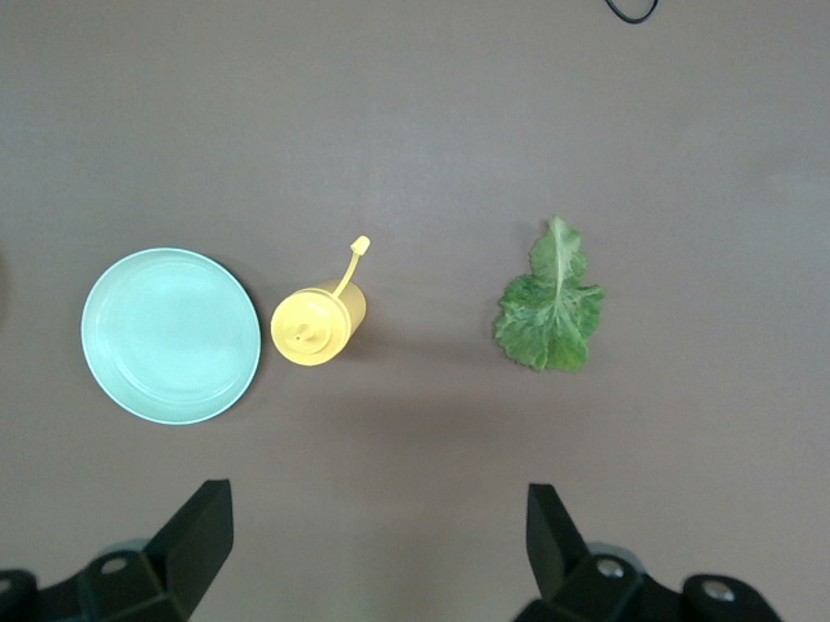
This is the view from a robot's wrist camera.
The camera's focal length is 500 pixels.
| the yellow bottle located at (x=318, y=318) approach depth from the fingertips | 245 millimetres. |
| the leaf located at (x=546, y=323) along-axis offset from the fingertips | 395 millimetres. |
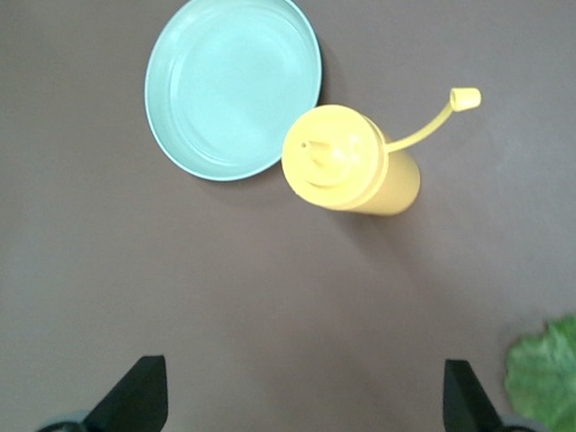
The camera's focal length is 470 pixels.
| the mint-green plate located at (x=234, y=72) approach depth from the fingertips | 342 millimetres. |
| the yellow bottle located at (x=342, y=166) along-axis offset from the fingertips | 115 millimetres. |
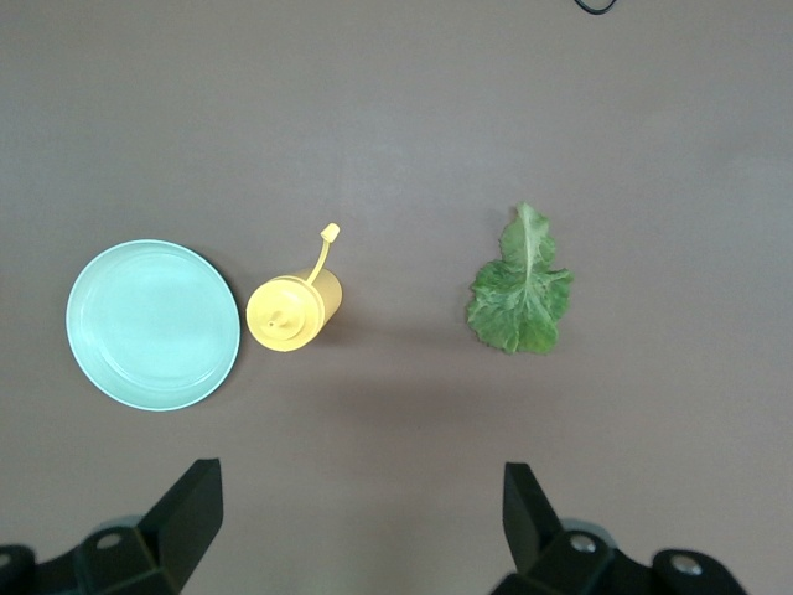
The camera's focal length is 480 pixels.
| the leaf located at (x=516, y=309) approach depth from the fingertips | 388 millimetres. |
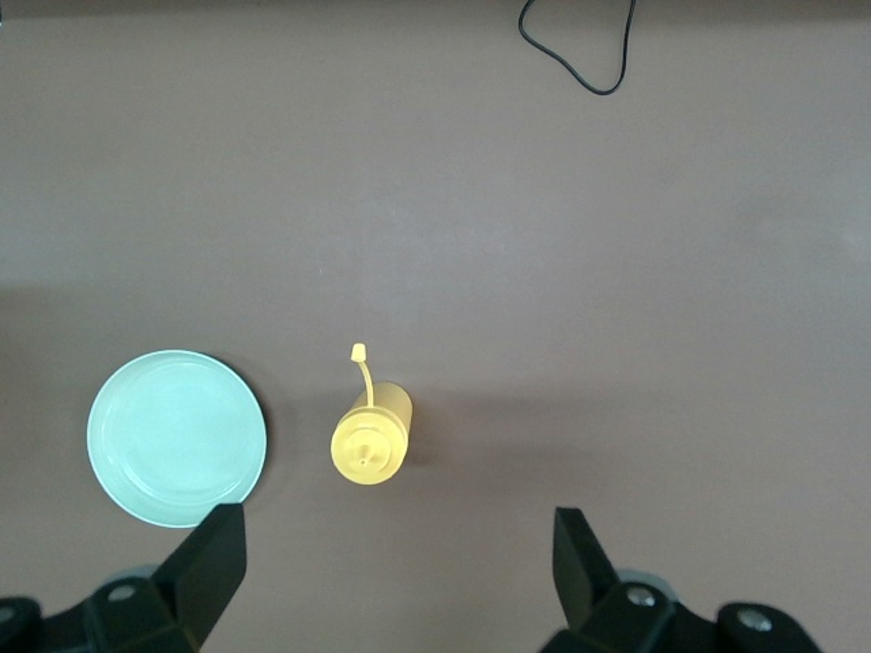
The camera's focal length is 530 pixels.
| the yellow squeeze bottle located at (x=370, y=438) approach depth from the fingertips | 258 millimetres. |
